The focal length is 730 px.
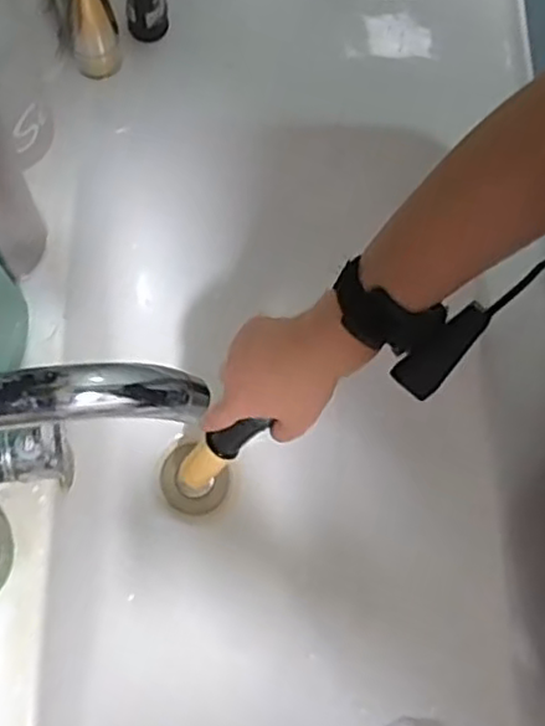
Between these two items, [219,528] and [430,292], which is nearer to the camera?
[430,292]

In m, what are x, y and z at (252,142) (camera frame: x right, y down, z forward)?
(-0.018, -0.179, 0.577)

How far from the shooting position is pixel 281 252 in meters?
0.628

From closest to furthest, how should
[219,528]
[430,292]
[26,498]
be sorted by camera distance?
[430,292], [26,498], [219,528]

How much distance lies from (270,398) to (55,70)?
0.294 m

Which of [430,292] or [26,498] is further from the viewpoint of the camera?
[26,498]

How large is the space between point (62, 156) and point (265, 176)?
0.165 meters

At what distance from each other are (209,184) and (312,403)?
0.668 feet

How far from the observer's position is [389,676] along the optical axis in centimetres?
58.9

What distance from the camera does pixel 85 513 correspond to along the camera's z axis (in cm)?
62.7

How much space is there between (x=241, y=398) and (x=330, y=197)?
0.189m

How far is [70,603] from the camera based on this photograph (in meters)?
0.596

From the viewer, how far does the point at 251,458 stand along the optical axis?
0.665m

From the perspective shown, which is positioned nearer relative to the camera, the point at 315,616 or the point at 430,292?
the point at 430,292

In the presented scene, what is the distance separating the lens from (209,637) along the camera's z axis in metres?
0.617

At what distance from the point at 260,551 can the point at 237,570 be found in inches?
0.98

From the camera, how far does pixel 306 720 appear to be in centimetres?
58.7

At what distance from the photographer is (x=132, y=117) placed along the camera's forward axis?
54.8 cm

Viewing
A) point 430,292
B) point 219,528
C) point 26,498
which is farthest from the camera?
point 219,528

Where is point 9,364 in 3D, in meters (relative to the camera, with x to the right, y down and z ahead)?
(-0.171, 0.000, 0.455)

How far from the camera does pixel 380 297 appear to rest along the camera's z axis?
1.497 feet

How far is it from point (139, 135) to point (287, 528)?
0.348 meters

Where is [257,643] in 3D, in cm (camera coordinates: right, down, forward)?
(-1.6, 22.5, 61.9)
